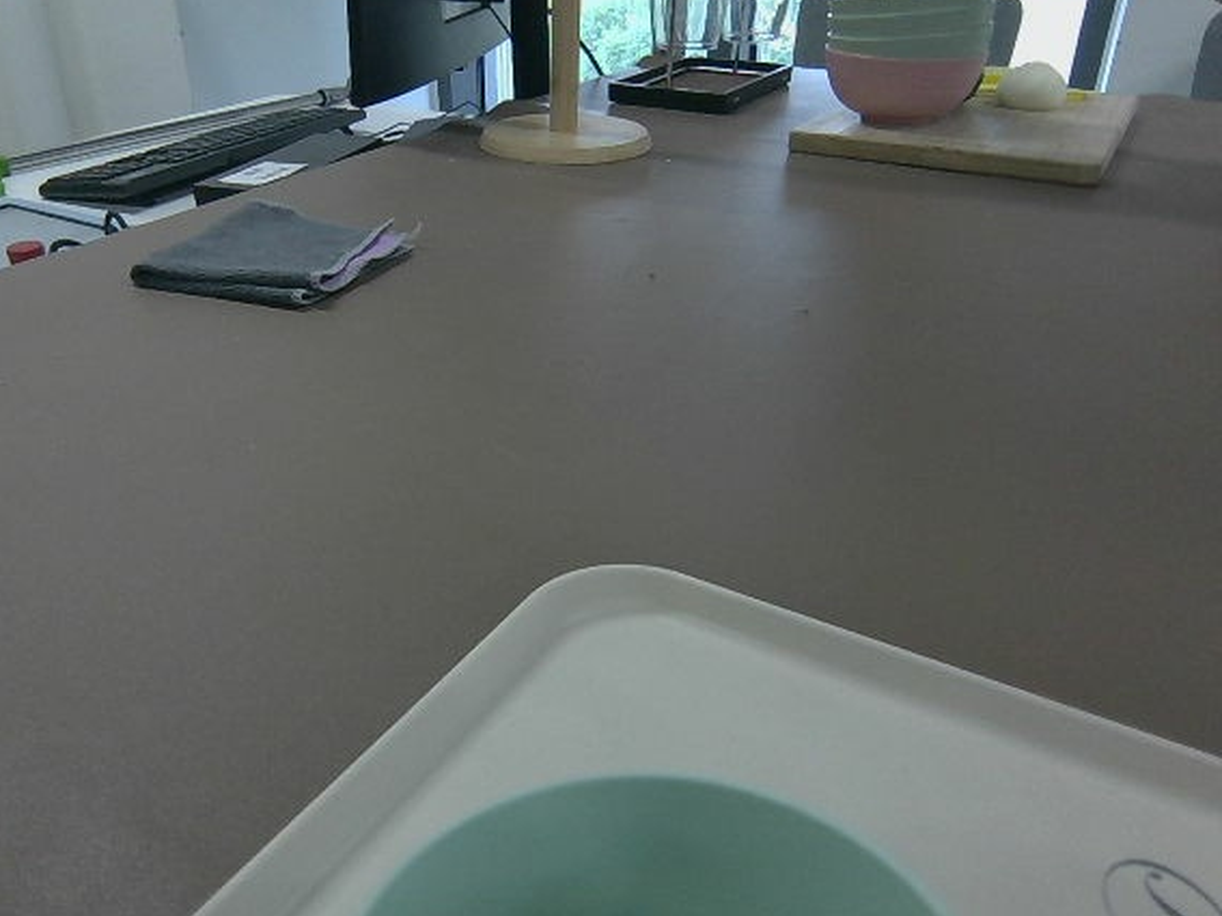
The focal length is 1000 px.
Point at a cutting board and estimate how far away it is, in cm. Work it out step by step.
Position in the image: (1065, 143)
Endpoints: (789, 139), (1119, 139)
Apparent size = 1119 - 789 = 330 px
True size ≈ 26.0 cm
Depth = focal length * true size / apparent size = 1000 * 26.0 / 330 = 78.8 cm
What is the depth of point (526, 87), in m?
1.112
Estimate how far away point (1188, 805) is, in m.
0.237
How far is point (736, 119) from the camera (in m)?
0.966
